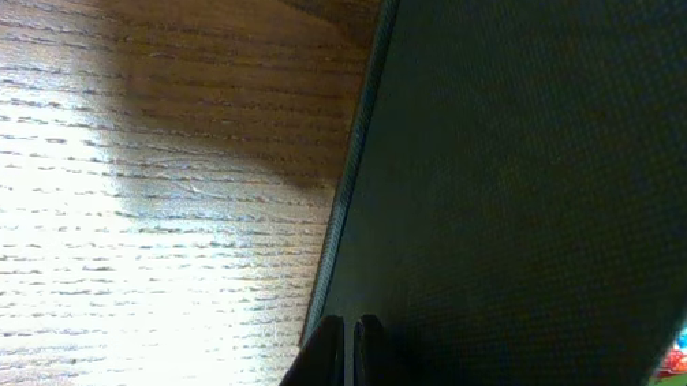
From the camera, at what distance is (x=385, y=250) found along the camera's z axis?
3.85 inches

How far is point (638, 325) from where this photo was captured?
47mm

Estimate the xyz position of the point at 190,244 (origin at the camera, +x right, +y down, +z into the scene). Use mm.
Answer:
(-39, 13, 113)

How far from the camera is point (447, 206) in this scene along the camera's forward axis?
0.078 meters

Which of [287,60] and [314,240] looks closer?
[287,60]

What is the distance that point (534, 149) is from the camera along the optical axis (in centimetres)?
6.1

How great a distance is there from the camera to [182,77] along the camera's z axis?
9.5 cm

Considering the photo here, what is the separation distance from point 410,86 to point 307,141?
0.102 ft

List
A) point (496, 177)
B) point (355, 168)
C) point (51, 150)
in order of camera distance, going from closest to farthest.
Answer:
point (496, 177)
point (51, 150)
point (355, 168)

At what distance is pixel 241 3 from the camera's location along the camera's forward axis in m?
0.092

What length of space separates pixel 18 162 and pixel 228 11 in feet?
0.177

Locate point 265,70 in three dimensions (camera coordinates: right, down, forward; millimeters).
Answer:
(-18, -28, 100)

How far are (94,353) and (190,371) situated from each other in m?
0.026

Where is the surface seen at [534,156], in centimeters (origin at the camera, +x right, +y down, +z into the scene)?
(2.7, -0.5, 6.1)

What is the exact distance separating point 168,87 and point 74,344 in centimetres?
7.2

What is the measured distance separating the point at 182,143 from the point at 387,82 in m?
0.049

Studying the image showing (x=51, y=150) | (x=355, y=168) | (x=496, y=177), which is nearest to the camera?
(x=496, y=177)

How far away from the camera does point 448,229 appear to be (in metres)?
0.078

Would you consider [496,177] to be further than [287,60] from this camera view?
No

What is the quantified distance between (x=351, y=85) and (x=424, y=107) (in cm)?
2.7

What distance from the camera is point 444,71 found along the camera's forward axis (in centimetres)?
8.1

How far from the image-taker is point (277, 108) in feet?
0.343

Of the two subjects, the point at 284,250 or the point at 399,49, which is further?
the point at 284,250
